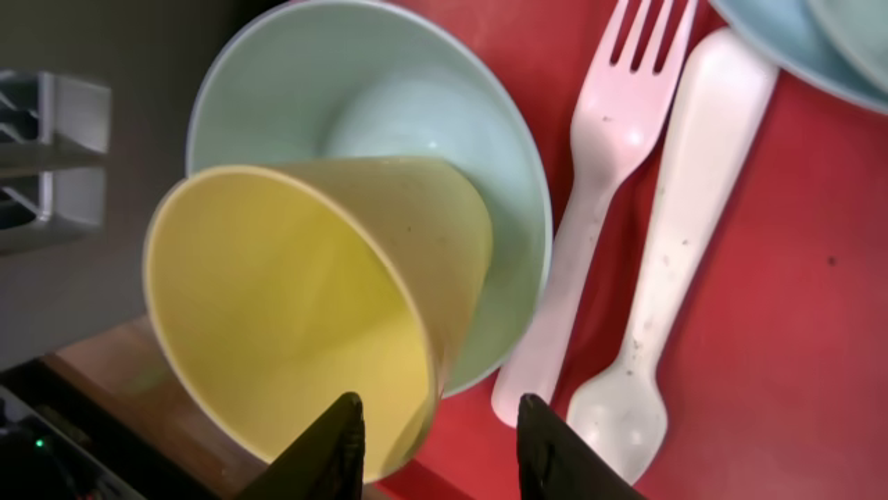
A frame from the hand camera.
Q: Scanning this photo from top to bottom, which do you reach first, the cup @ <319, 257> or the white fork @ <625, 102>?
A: the white fork
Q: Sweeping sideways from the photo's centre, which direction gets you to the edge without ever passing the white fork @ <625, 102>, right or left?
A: left
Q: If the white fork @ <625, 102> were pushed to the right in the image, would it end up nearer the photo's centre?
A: no
